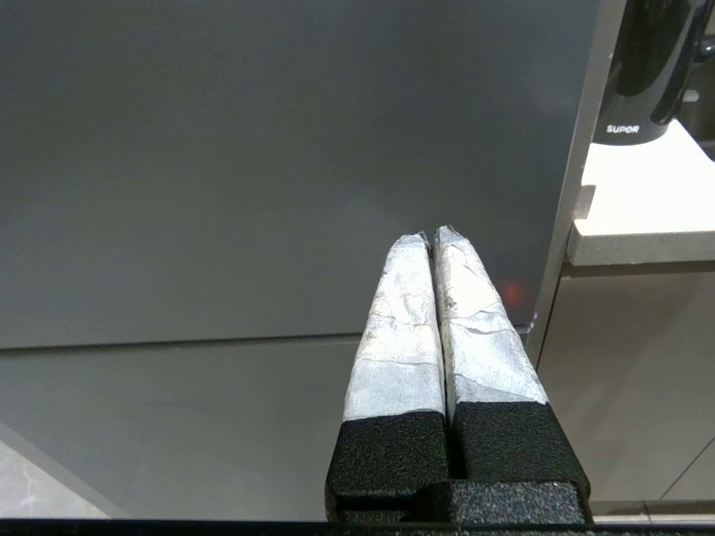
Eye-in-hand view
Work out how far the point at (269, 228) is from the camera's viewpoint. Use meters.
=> 0.325m
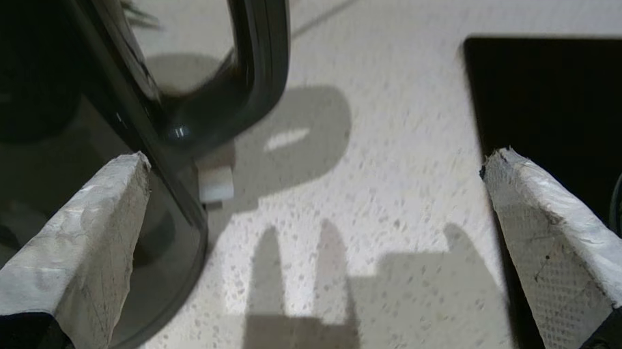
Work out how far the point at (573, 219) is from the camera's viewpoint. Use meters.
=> 0.094m
